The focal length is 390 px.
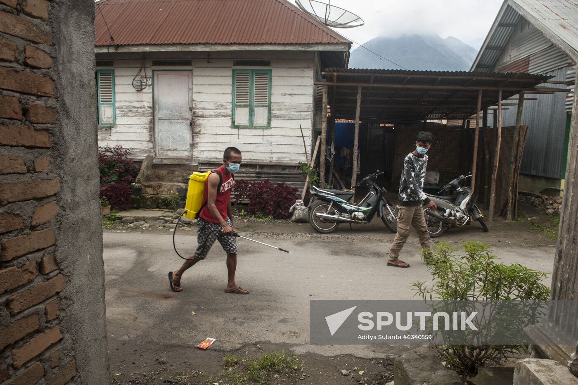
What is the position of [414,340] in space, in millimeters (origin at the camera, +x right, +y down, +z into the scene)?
(1148, 1356, 3580)

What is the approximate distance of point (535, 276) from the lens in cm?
255

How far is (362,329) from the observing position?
3.76 meters

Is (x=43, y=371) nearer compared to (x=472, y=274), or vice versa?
(x=43, y=371)

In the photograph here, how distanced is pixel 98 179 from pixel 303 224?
6.63 m

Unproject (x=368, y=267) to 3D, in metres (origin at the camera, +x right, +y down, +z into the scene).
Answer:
(1.16, 1.10, 5.71)

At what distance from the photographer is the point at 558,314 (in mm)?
2139

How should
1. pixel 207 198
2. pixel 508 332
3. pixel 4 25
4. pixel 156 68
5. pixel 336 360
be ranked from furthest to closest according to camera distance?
pixel 156 68 > pixel 207 198 > pixel 336 360 > pixel 508 332 > pixel 4 25

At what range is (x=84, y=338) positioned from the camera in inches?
87.9

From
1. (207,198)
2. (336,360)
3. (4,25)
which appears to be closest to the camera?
(4,25)

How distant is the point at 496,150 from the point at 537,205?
2.59m

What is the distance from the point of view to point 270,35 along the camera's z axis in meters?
9.79

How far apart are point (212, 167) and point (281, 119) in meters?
2.30

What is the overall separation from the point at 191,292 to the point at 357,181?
1237cm

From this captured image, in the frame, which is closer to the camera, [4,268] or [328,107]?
[4,268]

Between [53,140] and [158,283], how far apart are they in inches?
132

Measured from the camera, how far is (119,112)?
10797 mm

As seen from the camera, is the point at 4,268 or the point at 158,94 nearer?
the point at 4,268

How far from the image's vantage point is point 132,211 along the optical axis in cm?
933

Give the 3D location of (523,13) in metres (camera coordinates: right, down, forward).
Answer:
(6.22, -4.76, 10.36)

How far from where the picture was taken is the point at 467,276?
104 inches

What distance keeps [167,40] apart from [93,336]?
9218 mm

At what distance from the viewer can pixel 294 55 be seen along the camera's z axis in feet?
32.4
